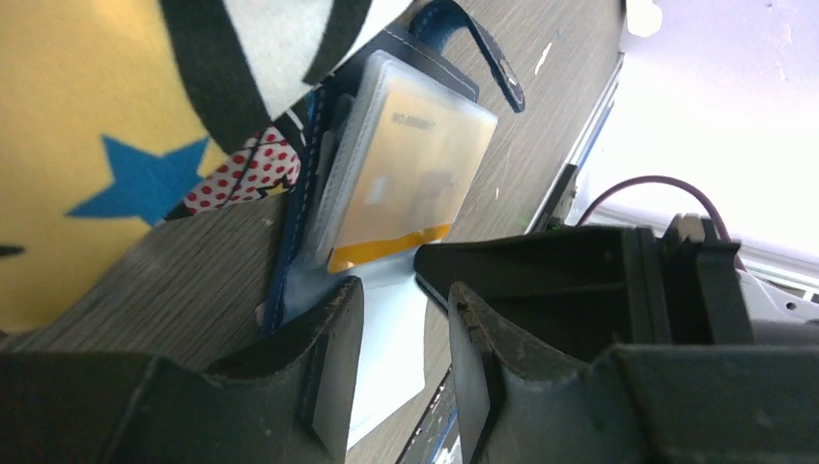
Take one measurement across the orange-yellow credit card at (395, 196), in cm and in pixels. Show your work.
True size ≈ 6.3 cm
Edge pixels: (366, 262), (445, 88)
Apparent size = √((445 - 366)² + (262 - 88)²) = 191 px
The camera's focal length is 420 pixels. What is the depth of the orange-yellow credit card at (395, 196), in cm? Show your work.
Depth = focal length · true size / apparent size = 420 · 6.3 / 191 = 13.9 cm
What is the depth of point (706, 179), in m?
0.607
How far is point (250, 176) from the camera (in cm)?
9.0
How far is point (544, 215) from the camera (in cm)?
39.9
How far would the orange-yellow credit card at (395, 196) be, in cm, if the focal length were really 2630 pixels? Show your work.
Depth = focal length · true size / apparent size = 2630 · 6.3 / 191 = 86.7 cm
